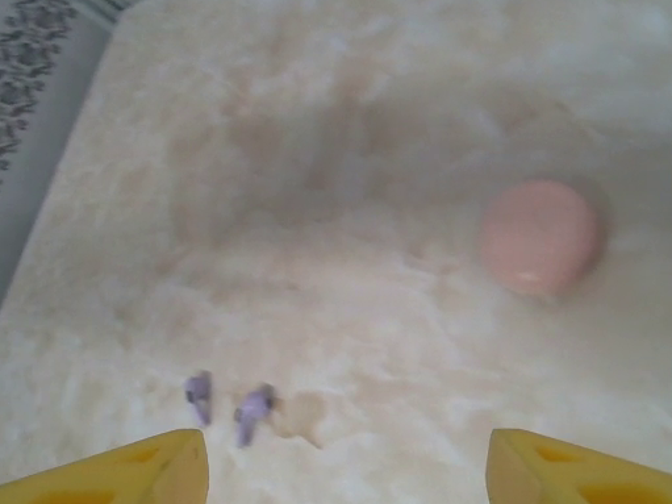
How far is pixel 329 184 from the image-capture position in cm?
32.9

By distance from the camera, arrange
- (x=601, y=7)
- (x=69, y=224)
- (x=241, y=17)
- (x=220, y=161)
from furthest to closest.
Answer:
1. (x=69, y=224)
2. (x=241, y=17)
3. (x=220, y=161)
4. (x=601, y=7)

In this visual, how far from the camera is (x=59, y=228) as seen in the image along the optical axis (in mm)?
589

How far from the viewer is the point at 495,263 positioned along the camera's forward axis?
21.9 cm

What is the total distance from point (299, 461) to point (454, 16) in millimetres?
270

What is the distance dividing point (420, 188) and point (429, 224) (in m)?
0.023

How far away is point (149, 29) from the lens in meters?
0.629

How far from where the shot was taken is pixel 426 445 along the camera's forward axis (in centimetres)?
22.9

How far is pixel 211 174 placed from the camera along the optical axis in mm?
424

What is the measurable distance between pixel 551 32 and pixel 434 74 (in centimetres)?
6.7

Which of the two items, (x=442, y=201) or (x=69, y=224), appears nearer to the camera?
(x=442, y=201)

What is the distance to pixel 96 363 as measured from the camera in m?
0.434

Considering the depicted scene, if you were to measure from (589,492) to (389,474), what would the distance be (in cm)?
18.1

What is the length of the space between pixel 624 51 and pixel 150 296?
1.179ft

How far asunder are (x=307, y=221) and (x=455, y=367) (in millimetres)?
141

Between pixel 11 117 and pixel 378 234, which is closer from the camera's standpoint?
pixel 378 234

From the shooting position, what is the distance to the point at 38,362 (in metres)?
0.506

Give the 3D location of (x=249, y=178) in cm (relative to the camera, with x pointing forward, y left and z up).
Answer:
(38.7, 6.4, 5.5)

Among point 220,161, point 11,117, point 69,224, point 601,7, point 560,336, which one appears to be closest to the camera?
point 560,336

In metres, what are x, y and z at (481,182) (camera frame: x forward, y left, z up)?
(0.258, -0.073, 0.035)

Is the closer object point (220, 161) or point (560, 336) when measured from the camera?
point (560, 336)

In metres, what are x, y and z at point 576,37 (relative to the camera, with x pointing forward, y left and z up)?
(0.253, -0.119, 0.106)

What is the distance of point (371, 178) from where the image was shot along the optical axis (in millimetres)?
308
